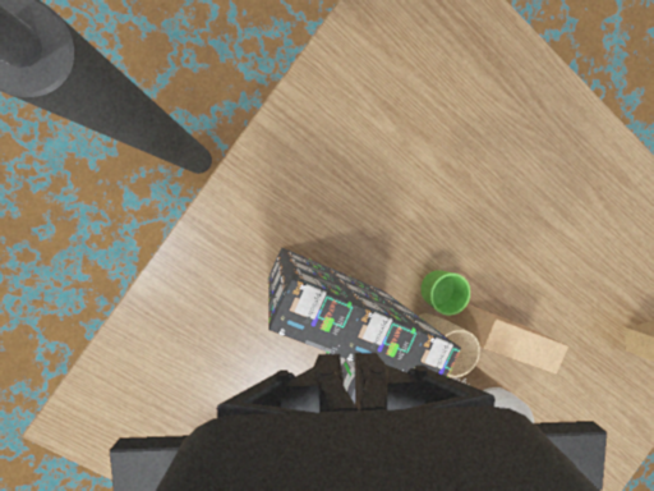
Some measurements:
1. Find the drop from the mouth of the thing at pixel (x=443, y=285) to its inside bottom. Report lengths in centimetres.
2.9 cm.
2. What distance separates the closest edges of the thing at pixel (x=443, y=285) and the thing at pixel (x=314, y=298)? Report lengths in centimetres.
4.4 cm.
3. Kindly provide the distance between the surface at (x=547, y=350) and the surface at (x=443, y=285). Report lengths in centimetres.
13.1 cm.
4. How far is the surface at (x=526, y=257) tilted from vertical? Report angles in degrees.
90 deg.
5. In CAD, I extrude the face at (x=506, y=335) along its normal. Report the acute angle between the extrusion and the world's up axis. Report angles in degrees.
0 deg.
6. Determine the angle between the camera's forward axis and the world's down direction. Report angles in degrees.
12 deg.
